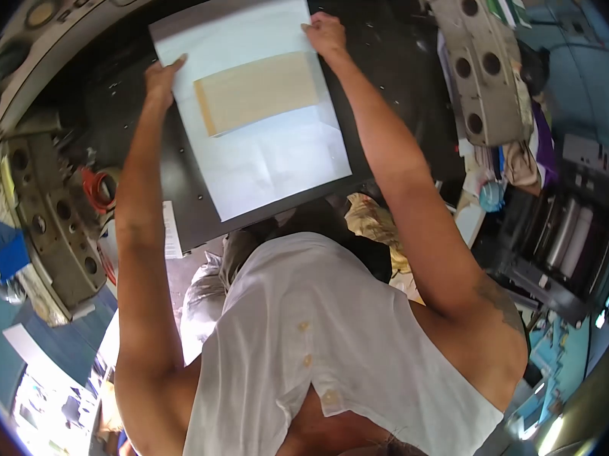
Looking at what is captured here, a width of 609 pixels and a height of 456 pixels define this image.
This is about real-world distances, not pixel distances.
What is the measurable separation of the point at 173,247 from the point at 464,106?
2.611ft

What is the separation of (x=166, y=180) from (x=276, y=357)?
1.484 ft

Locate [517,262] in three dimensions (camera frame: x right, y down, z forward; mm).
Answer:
(1510, 264, 1128)

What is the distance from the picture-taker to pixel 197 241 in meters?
0.536

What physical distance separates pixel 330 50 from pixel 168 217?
49.4 cm

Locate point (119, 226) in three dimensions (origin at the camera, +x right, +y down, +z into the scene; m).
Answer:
(-0.257, 0.000, 0.250)

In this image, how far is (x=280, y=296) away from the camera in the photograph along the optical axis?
10.85 inches

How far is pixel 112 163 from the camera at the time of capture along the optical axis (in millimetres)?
392

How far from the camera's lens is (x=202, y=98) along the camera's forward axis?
1.138 feet

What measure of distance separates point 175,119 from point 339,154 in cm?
37.7

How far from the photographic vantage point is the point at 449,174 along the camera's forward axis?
1020 millimetres

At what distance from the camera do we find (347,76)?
0.323m

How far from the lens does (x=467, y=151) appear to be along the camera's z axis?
0.581 metres

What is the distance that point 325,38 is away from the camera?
30.5 cm

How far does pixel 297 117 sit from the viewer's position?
1.523 feet

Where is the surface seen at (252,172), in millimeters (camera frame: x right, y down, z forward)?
(-112, -118, 485)

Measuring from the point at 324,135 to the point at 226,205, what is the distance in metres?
0.266
